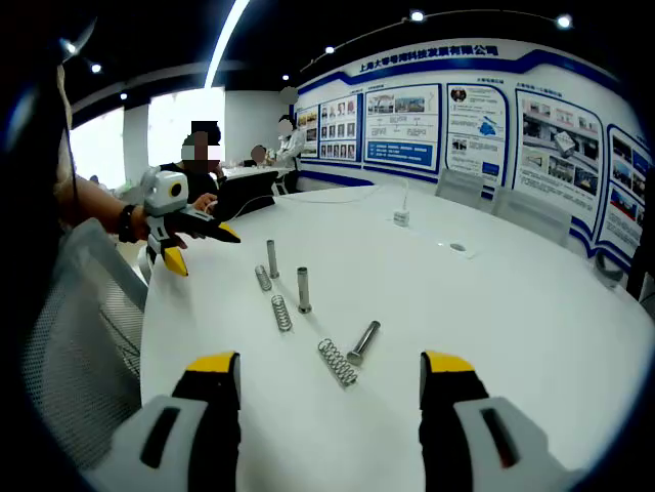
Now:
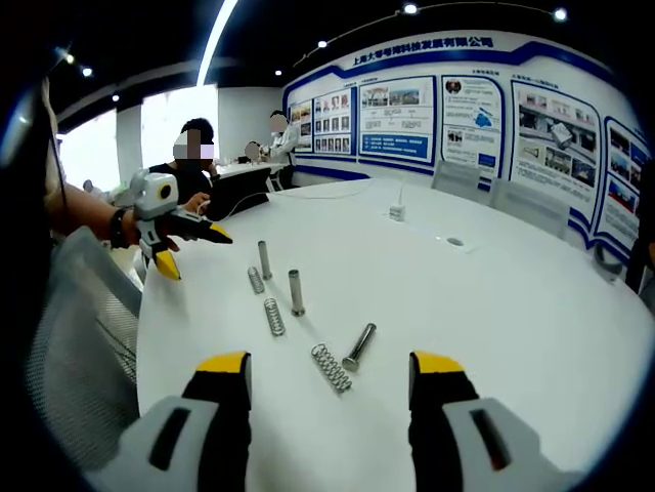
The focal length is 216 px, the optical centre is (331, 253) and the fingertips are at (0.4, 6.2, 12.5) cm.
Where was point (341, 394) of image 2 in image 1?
[346, 387]
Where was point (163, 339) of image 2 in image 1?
[168, 333]
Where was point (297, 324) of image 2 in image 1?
[304, 320]
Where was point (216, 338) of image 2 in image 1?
[221, 335]
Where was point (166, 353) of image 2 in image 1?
[170, 346]
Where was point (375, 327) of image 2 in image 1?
[379, 324]
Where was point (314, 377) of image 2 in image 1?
[320, 371]
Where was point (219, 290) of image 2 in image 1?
[226, 287]
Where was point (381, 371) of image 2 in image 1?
[384, 366]
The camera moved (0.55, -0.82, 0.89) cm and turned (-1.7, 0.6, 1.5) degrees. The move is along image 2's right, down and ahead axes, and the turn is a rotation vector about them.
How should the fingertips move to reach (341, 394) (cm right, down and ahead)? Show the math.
Match in image 1: (346, 387)
Lens distortion: too large to triangulate
Depth by eye ≈ 15.9 cm
Right of the camera ≈ 0.9 cm
Down from the camera ≈ 12.2 cm
From the fingertips = (right, down, depth) - fingertips = (0.9, 12.2, 15.9) - (0.4, 6.2, 12.5) = (0.5, 6.0, 3.4) cm
Would closing now pinch that exact spot? no
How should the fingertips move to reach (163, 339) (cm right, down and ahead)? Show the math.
Match in image 1: (168, 333)
Lens distortion: too large to triangulate
Depth by eye ≈ 18.8 cm
Right of the camera ≈ -20.5 cm
Down from the camera ≈ 10.6 cm
From the fingertips = (right, down, depth) - fingertips = (-20.5, 10.6, 18.8) - (0.4, 6.2, 12.5) = (-20.9, 4.4, 6.3) cm
Would closing now pinch that exact spot? no
